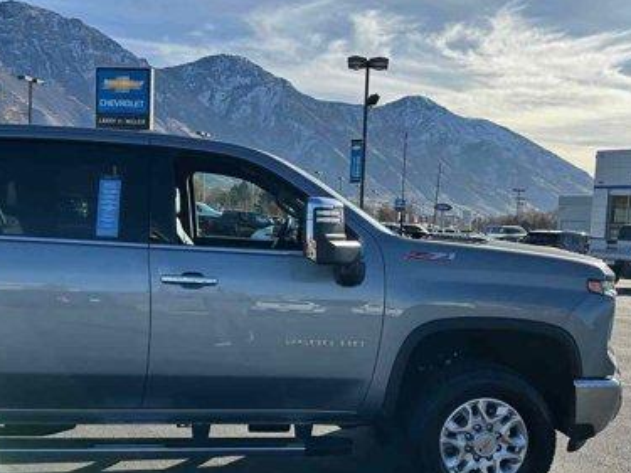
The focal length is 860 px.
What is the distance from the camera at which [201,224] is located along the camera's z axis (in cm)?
553

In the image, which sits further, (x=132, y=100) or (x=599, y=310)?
(x=132, y=100)

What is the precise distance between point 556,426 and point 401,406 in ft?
3.28

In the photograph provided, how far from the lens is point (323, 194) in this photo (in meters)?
4.98

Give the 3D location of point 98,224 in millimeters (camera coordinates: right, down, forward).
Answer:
(-1162, -59, 4696)

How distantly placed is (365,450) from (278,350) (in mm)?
1947

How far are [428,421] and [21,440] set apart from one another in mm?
2203

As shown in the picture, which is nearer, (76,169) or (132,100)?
(76,169)

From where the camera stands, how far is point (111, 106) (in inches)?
1176

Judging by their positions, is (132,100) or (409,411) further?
(132,100)

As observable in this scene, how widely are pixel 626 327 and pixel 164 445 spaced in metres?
11.2

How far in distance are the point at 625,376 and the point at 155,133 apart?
6.51 m

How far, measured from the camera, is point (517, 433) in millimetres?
4908

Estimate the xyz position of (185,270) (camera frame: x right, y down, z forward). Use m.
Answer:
(-0.69, 0.18, 4.62)

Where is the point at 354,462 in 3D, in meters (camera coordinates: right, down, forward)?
(0.27, 1.58, 5.96)

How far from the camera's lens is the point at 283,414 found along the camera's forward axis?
482 cm

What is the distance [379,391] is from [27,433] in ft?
6.78

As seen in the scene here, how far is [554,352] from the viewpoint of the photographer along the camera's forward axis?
16.7 feet

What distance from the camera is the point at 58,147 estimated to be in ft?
15.9

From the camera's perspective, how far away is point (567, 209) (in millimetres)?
66601

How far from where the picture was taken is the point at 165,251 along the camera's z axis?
467 cm
